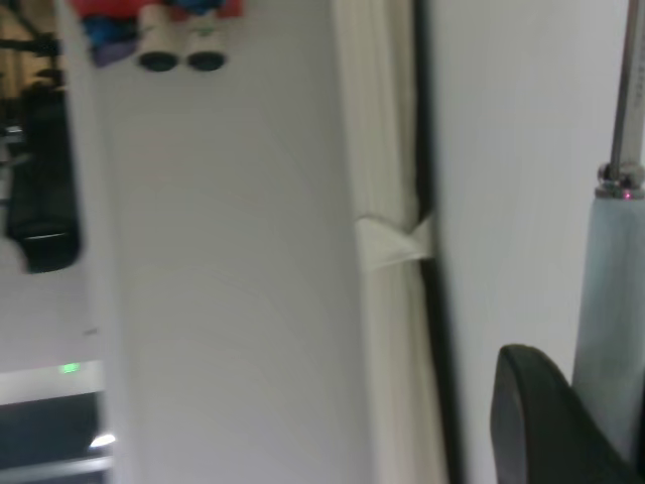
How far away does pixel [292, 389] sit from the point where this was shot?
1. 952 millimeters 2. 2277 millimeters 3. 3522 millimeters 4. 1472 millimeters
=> 4
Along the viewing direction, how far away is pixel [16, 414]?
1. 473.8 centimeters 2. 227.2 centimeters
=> 2
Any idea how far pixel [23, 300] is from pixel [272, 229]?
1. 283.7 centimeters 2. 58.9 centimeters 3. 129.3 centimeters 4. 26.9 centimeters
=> 3
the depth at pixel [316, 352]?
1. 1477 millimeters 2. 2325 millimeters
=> 1
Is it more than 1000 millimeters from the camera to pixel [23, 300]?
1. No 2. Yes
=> 2
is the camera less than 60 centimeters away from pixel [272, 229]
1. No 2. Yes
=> 1
